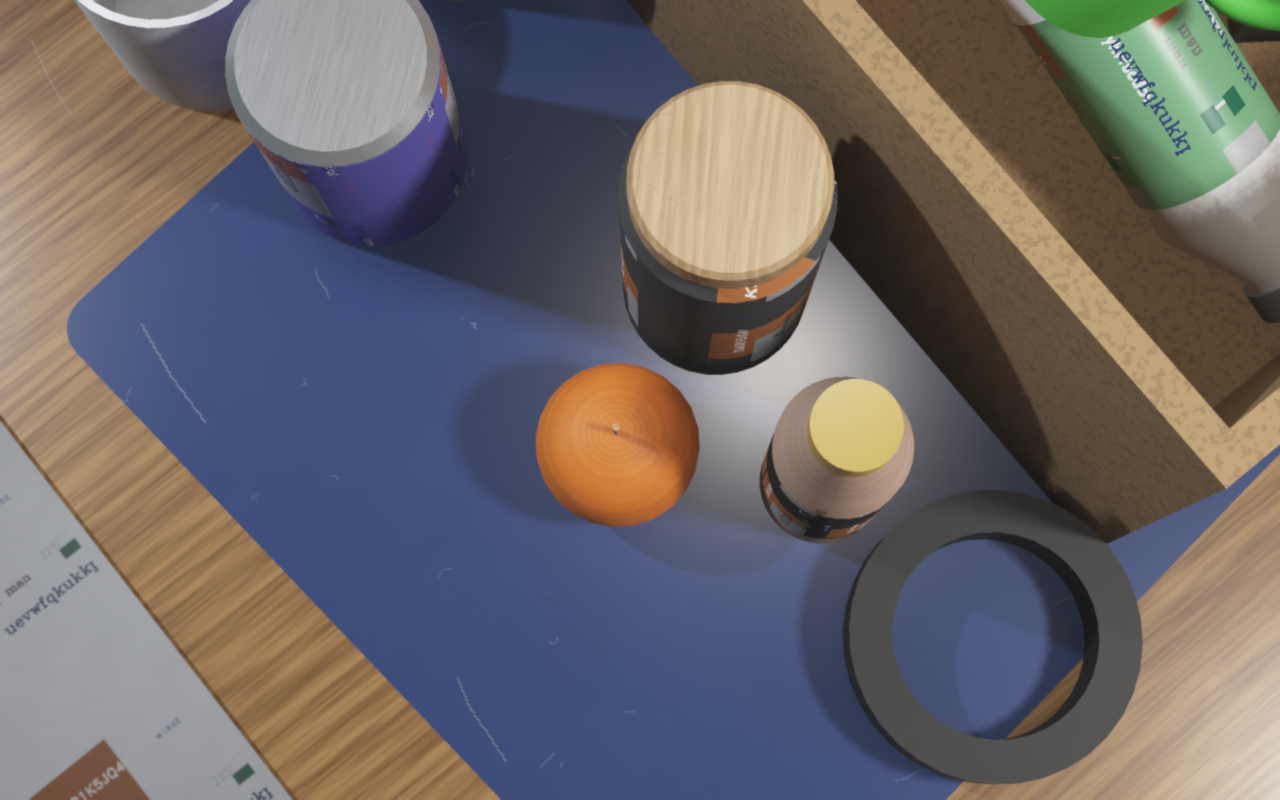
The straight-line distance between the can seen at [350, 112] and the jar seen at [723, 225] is 13.9 centimeters.
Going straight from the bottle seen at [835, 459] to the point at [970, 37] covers 23.9 centimeters.
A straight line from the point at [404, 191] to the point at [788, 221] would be 16.3 centimeters long.
